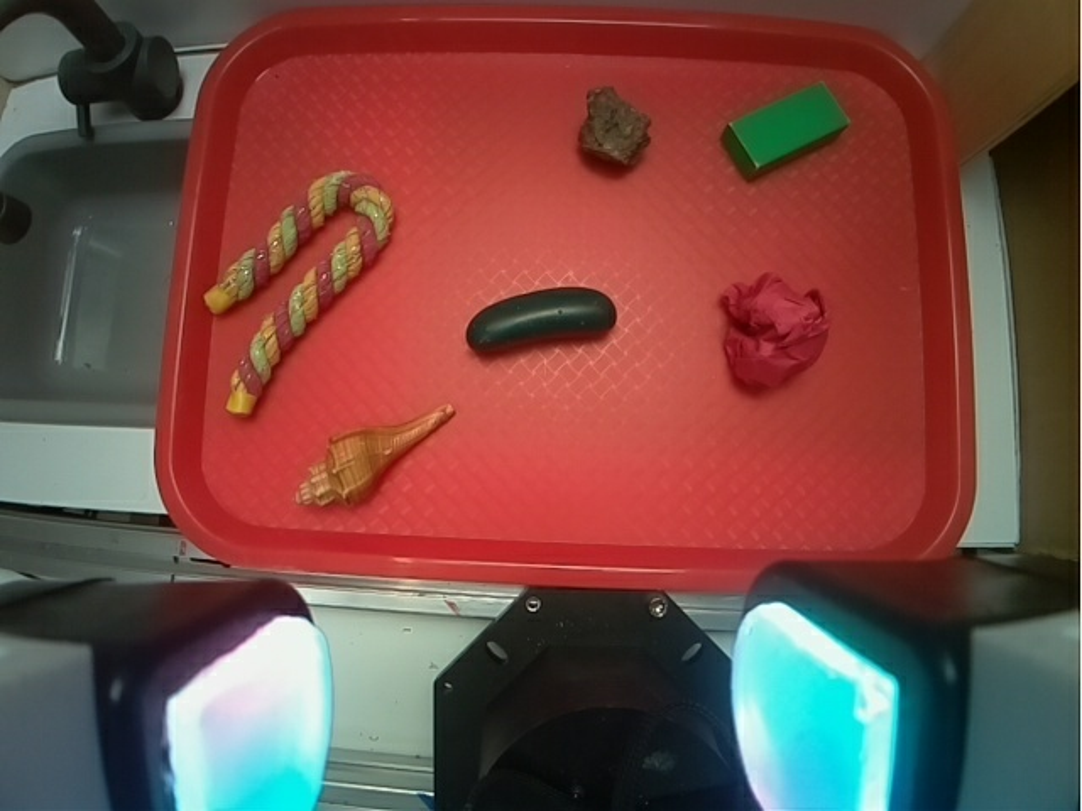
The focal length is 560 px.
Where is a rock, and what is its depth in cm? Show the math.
Position in the image: (614, 127)
Endpoints: (608, 165), (622, 98)
Size in the image = sqrt((622 - 608)^2 + (165 - 98)^2) = 68 px
Real size ≈ 3.5 cm
Distance = focal length * real size / size in the image = 560 * 3.5 / 68 = 28.8 cm
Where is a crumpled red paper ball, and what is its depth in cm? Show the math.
Position in the image: (773, 332)
Endpoints: (771, 273), (779, 385)
Size in the image = sqrt((779 - 771)^2 + (385 - 273)^2) = 112 px
Real size ≈ 5.4 cm
Distance = focal length * real size / size in the image = 560 * 5.4 / 112 = 27.0 cm
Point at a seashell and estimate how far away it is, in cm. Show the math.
Position in the image: (369, 457)
Endpoints: (354, 431), (388, 468)
Size in the image = sqrt((388 - 354)^2 + (468 - 431)^2) = 50 px
Real size ≈ 2.5 cm
Distance = focal length * real size / size in the image = 560 * 2.5 / 50 = 28.0 cm
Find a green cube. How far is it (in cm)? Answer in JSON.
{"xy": [786, 130], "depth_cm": 28.3}
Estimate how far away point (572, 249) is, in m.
0.29
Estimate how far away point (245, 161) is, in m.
0.30
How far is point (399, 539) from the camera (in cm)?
28.0
